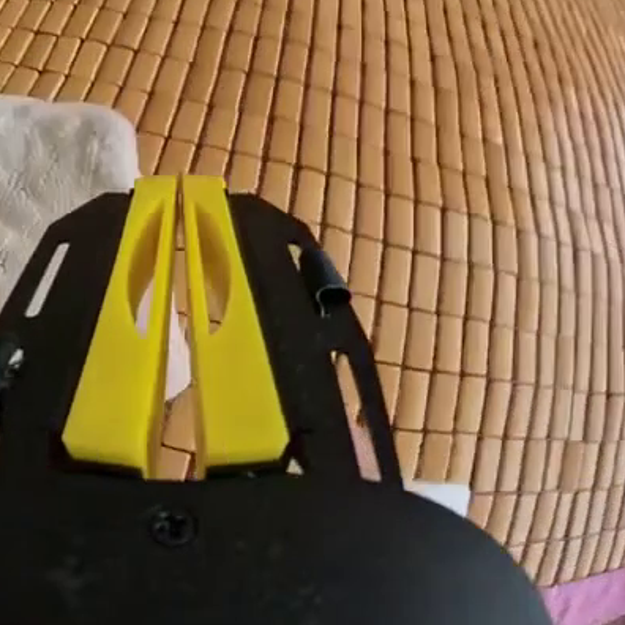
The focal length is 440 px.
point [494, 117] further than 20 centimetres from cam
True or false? true
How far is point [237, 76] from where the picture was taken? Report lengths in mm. about 301 millimetres
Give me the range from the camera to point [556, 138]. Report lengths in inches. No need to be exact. about 16 inches
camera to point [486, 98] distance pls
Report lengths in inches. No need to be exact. about 15 inches
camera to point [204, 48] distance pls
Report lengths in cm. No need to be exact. about 30 centimetres
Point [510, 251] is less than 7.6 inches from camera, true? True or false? false
